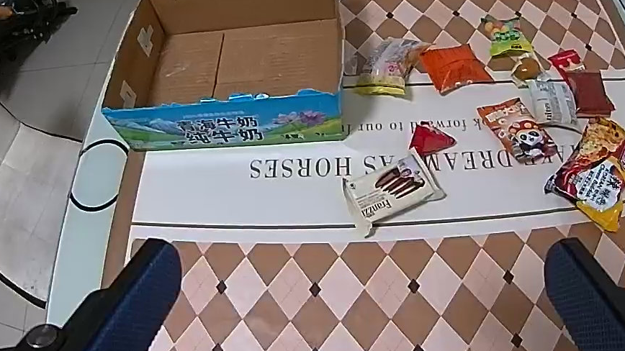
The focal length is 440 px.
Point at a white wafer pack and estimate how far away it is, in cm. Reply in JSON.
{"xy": [392, 192], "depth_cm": 54.1}
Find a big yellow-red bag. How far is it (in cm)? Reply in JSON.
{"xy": [600, 174], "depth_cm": 53.7}
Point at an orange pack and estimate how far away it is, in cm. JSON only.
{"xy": [454, 67], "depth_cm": 67.2}
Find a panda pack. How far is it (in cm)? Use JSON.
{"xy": [518, 131], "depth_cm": 59.5}
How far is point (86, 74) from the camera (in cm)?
165.9
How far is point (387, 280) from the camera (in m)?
0.504
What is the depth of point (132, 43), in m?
0.626
